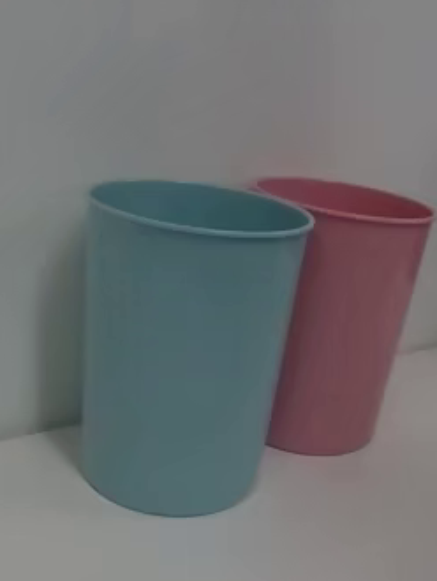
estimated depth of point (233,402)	0.473 meters
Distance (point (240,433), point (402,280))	0.189 meters
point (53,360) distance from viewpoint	0.583 meters
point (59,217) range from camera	0.552 meters
